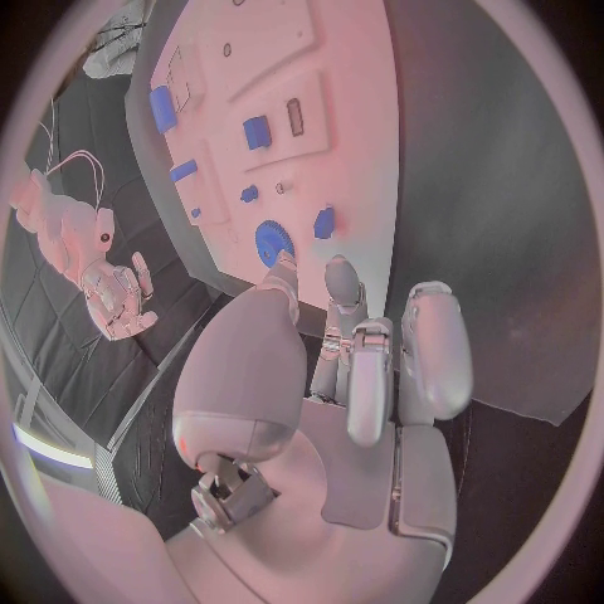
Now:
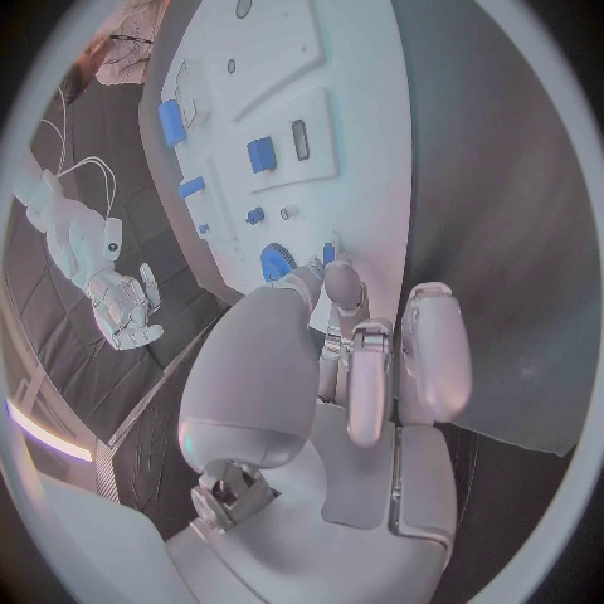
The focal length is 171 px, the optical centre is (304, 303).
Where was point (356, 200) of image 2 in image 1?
[349, 172]
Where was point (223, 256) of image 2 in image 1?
[216, 240]
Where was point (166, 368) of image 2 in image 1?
[160, 363]
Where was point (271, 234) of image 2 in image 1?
[265, 211]
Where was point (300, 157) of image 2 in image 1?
[294, 134]
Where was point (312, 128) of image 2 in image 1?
[307, 106]
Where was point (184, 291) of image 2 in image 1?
[175, 283]
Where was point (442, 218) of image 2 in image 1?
[430, 187]
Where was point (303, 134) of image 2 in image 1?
[298, 111]
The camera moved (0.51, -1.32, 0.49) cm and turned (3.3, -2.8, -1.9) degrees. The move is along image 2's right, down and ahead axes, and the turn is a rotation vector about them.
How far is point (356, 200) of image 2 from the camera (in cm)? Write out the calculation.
In image 1: (349, 172)
Lens distortion: too large to triangulate
Depth by eye ≈ 11.7 cm
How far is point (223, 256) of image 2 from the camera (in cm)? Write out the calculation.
In image 1: (216, 240)
Lens distortion: too large to triangulate
Depth by eye ≈ 32.6 cm
